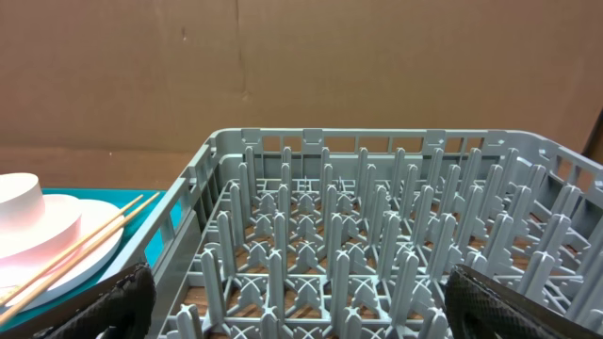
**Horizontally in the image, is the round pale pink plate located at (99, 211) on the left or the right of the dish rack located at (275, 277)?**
left

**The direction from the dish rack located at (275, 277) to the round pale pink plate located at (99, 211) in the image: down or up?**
up

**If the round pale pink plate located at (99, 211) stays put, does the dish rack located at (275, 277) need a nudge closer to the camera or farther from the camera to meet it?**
farther

